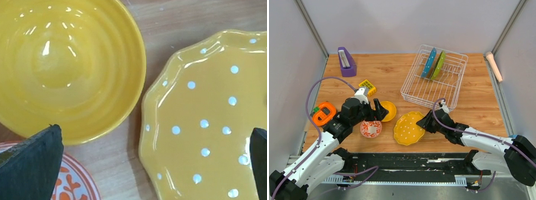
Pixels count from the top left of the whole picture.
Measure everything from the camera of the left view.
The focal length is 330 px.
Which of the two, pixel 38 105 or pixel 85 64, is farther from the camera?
pixel 85 64

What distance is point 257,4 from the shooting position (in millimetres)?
396

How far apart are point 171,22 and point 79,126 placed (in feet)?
0.517

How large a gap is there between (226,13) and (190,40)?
6.5 centimetres

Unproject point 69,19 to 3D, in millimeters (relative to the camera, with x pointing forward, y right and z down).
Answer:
(264, -50, -64)

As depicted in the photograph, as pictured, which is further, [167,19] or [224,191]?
[167,19]

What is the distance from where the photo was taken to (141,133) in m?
0.299

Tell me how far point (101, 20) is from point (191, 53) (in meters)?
0.091

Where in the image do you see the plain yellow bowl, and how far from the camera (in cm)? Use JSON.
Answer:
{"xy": [56, 54], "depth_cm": 26.5}

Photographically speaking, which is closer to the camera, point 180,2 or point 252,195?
point 252,195

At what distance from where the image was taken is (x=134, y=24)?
264 mm

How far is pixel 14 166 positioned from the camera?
10.2cm

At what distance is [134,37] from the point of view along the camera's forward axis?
0.265 m

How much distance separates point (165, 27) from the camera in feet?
1.100

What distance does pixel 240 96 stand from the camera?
0.998 ft

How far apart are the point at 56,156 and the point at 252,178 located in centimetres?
21.8

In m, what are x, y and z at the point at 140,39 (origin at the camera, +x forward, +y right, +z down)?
(0.265, 0.006, -0.049)

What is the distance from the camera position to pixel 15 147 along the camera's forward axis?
0.117 meters
